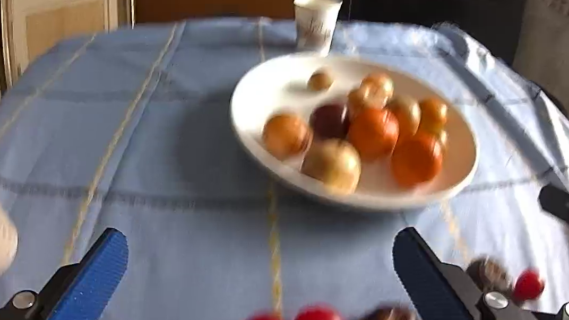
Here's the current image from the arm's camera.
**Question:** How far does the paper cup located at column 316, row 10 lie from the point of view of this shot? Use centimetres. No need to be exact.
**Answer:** Approximately 45 cm.

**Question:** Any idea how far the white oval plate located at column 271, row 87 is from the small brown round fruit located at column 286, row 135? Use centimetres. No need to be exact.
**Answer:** Approximately 11 cm.

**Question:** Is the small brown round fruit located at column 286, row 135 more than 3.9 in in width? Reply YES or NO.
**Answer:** NO.

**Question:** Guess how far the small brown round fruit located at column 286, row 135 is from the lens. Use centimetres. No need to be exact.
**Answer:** Approximately 27 cm.

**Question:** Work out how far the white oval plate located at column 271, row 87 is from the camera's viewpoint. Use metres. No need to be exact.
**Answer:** Approximately 0.36 m.

